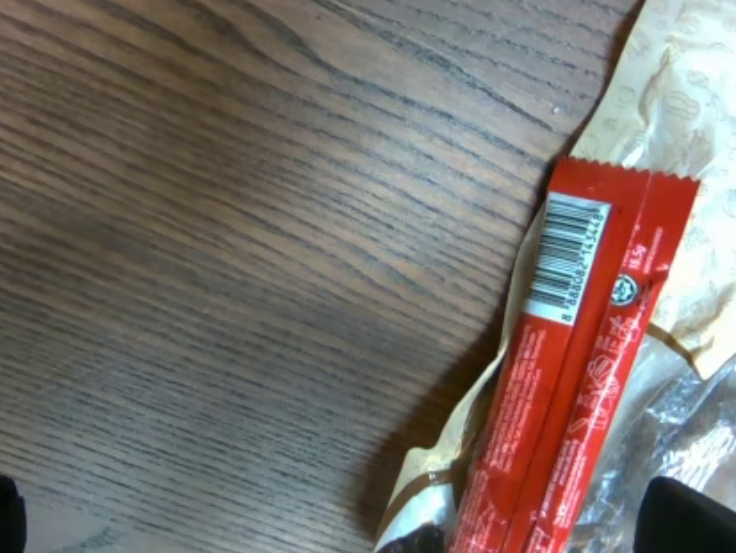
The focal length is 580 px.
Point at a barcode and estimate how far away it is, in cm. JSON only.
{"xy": [576, 214], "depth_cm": 14.9}
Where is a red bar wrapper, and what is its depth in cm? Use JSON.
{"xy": [615, 214], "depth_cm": 14.5}
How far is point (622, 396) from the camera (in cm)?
15.3
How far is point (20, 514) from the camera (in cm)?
9.5
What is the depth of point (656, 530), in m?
0.079
